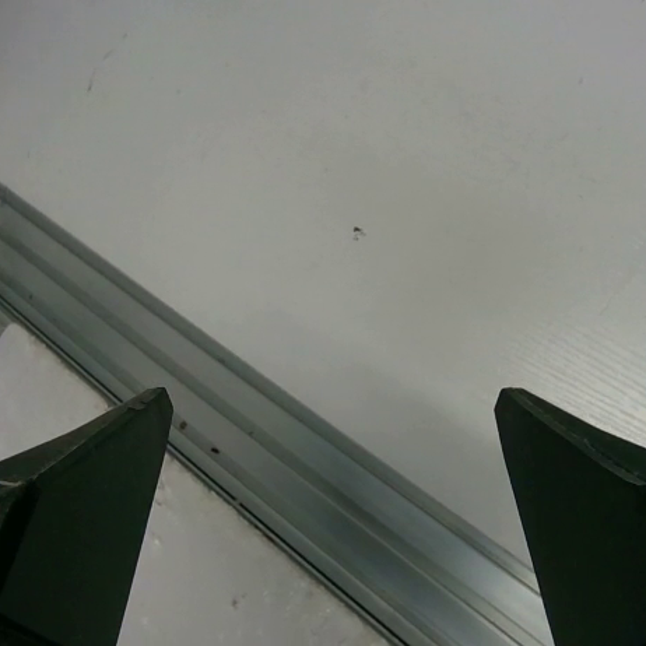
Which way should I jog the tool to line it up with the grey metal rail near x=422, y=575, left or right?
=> Right
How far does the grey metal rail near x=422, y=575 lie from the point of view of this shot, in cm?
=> 31.3 cm
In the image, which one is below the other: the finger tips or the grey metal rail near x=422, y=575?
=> The grey metal rail near x=422, y=575
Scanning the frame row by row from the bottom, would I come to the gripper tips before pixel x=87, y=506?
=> No
